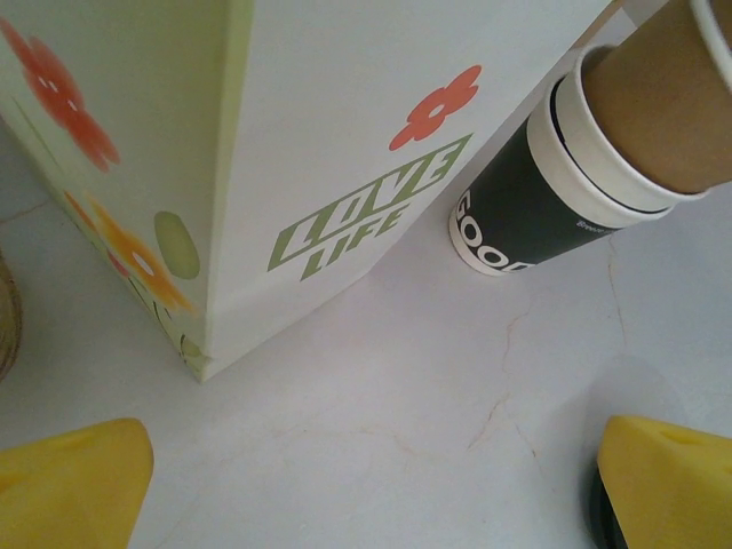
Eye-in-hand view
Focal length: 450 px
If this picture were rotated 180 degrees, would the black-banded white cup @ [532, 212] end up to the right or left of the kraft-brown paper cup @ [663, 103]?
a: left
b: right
b
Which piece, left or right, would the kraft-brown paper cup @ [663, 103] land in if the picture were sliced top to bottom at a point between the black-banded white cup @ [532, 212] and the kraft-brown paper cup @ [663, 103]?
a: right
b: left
a
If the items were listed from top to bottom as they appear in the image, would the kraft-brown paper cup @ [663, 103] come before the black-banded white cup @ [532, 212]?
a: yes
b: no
a
